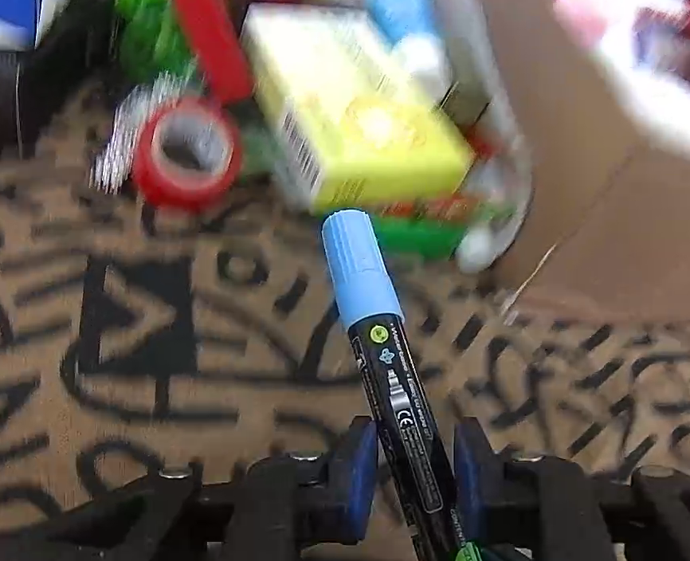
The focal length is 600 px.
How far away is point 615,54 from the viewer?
0.210m

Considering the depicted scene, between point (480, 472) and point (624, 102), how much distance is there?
15.8 centimetres

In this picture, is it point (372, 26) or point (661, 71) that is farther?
point (372, 26)

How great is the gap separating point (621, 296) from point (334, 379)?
0.151 m

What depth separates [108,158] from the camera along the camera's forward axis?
24.6cm

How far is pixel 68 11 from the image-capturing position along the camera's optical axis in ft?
0.824

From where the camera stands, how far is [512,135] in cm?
26.6

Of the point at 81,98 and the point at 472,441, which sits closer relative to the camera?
the point at 472,441

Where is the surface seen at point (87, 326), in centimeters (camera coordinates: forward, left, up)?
(20.1, 9.4, -1.6)

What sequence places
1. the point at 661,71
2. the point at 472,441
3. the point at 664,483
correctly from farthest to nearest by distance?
the point at 661,71 > the point at 472,441 > the point at 664,483

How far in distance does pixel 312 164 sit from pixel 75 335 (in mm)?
107

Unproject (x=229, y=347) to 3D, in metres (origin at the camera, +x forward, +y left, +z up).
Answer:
(0.211, 0.042, -0.024)

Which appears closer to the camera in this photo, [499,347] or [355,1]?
[499,347]

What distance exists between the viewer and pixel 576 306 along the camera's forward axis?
271mm

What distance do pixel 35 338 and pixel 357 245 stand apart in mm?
122

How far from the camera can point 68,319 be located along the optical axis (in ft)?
0.658

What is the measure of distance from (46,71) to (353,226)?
17.7cm

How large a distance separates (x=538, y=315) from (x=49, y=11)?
0.271m

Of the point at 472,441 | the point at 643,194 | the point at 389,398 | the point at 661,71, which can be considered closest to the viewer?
the point at 472,441

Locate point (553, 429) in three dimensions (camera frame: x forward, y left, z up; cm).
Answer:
(22.7, -8.4, -6.1)

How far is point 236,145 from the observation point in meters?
0.253

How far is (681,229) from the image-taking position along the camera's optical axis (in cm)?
22.5

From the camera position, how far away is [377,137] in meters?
0.229
